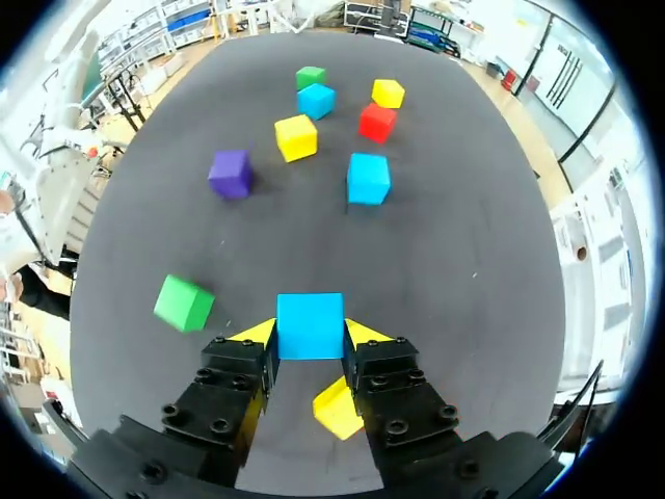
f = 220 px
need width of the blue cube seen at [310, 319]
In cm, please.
3.0 centimetres
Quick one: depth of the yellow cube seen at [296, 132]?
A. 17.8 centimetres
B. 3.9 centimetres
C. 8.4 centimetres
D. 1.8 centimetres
A. 17.8 centimetres
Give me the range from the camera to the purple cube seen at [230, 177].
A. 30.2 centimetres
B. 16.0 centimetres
B. 16.0 centimetres
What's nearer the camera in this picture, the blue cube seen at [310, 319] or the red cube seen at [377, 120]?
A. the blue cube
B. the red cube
A. the blue cube
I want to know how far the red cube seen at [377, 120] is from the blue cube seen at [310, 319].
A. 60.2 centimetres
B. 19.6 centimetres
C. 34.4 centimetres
B. 19.6 centimetres
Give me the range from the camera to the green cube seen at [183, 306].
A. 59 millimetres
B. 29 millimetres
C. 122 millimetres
C. 122 millimetres
